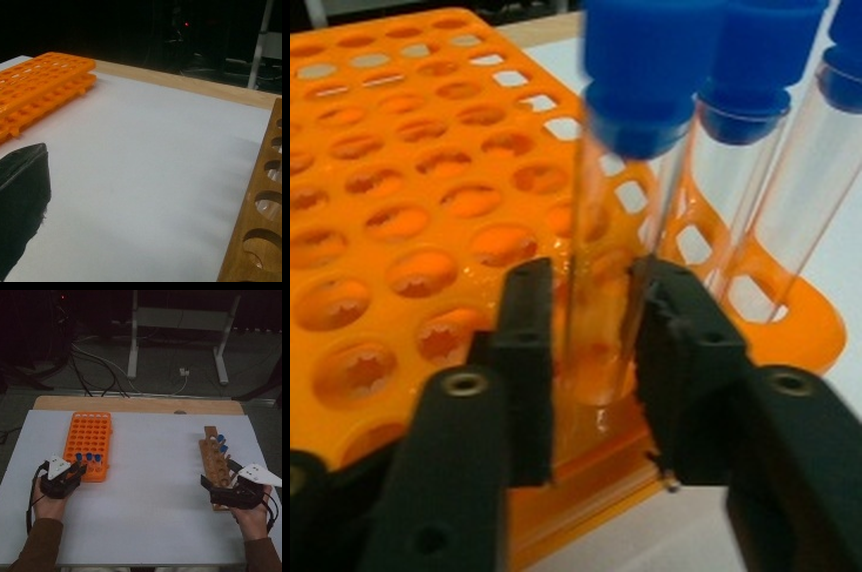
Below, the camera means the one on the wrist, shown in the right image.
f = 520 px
How far into the scene is the surface at (577, 384), counting from the camera?
(a) 43 millimeters (b) 87 millimeters (c) 61 millimeters
-> (b)
Looking at this photo, what's the depth of the surface at (853, 158)?
(a) 10 millimeters (b) 46 millimeters (c) 22 millimeters (d) 97 millimeters
-> (d)
Please report the distance between the lens and the surface at (825, 401).
(a) 68 millimeters (b) 39 millimeters (c) 22 millimeters (d) 13 millimeters
-> (a)
If I drew a straight line from the surface at (829, 122) to the surface at (825, 401), how long would it be?
(a) 33 millimeters (b) 52 millimeters (c) 80 millimeters (d) 125 millimeters
-> (b)
Farther one, the surface at (829, 122) or the surface at (482, 93)?
(a) the surface at (829, 122) (b) the surface at (482, 93)
-> (b)
How far does the surface at (352, 444) lie from the point of view of this shot?
(a) 92 millimeters (b) 62 millimeters
-> (a)
What's the straight distance from the surface at (853, 158) over to the surface at (577, 384)?
(a) 65 millimeters (b) 100 millimeters
-> (a)
